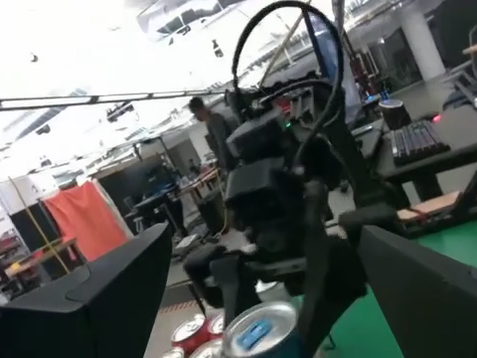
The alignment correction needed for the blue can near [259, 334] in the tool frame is 0.3 centimetres to the right and 9.8 centimetres down.
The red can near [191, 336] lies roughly 37.1 centimetres from the fingertips.
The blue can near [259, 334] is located 11.2 centimetres from the end effector's fingertips.
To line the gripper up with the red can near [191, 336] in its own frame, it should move 7.2 centimetres to the left and 28.1 centimetres down.
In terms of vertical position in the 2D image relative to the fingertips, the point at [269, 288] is further down.
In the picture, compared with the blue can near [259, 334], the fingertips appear higher.
